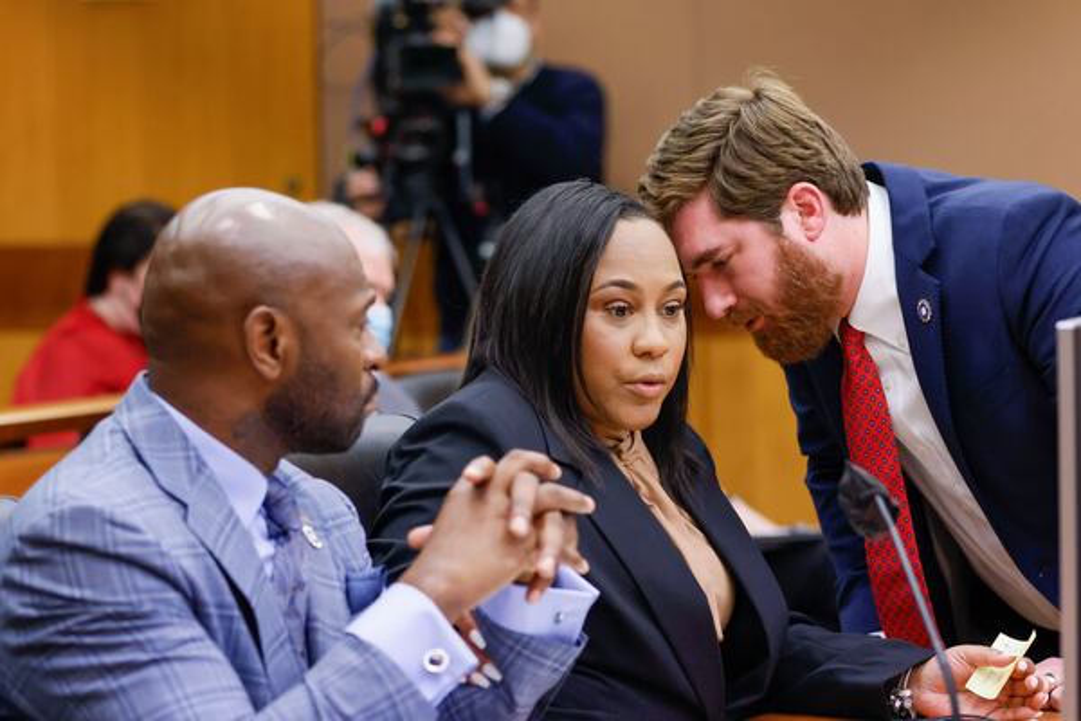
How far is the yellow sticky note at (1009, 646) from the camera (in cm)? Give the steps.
Endpoints: (1032, 631), (988, 700)
Actual size ≈ 10.7 cm
Size in pixels = √((1032 − 988)² + (700 − 631)²) = 82 px
Focal length ≈ 3280 px
Depth = focal length × actual size / size in pixels = 3280 × 10.7 / 82 = 428.0 cm
